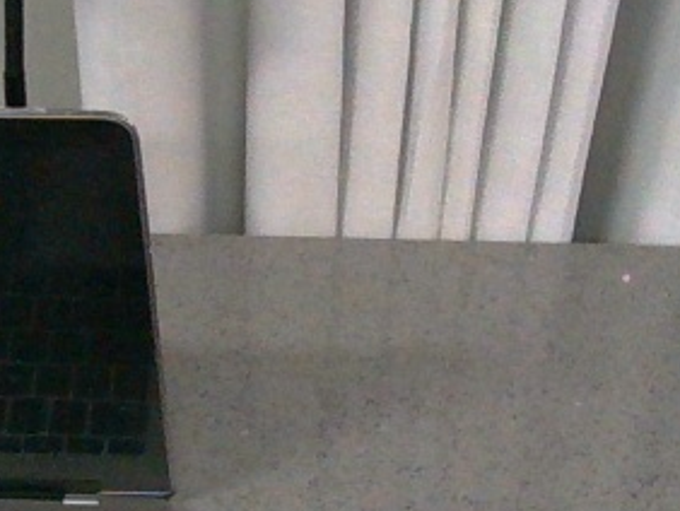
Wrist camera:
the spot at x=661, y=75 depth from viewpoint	0.600 meters.
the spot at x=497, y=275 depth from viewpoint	0.606 meters.
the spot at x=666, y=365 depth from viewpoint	0.539 meters.
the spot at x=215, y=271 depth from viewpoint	0.590 meters.
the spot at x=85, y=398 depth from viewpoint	0.371 meters.
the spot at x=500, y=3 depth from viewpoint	0.542 meters.
